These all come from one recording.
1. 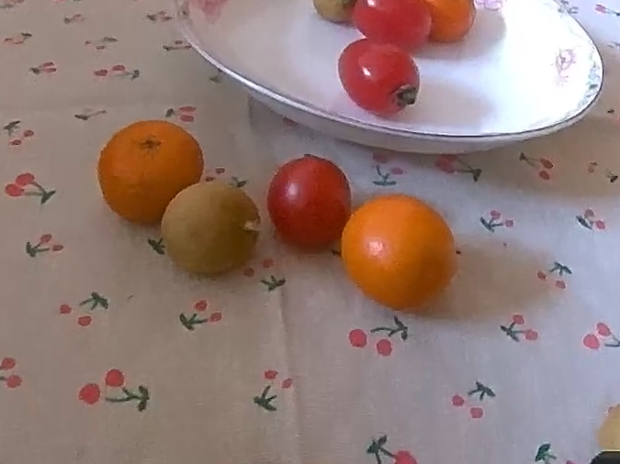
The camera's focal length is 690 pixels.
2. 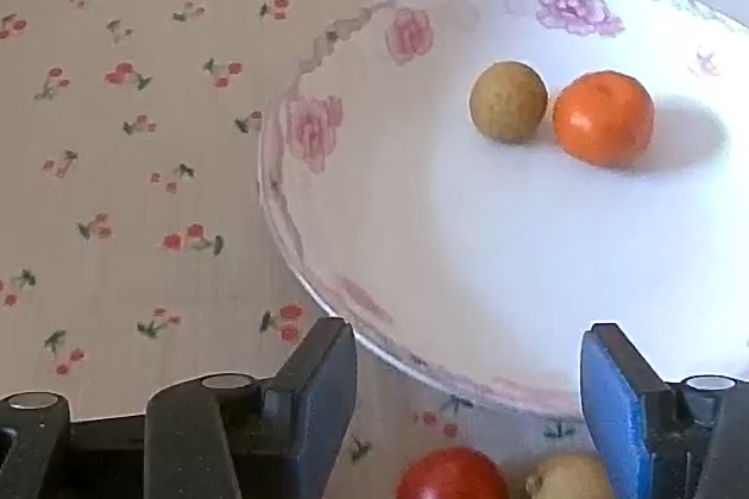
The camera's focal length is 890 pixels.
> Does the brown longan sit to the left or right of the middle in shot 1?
Left
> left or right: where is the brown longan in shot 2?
Right
